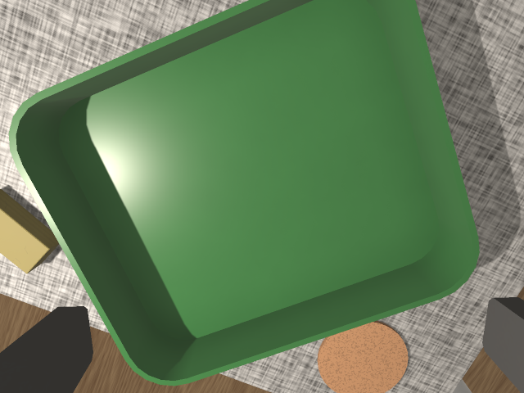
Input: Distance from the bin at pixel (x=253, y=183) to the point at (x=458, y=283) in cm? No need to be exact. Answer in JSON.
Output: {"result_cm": 18}
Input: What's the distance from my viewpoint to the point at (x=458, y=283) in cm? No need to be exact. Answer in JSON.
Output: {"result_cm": 28}
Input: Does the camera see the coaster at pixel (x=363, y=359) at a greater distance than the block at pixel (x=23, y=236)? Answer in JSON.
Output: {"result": true}
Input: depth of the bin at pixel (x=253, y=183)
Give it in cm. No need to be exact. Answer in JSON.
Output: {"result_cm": 32}
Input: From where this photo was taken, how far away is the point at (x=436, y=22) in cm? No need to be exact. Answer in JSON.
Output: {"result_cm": 29}
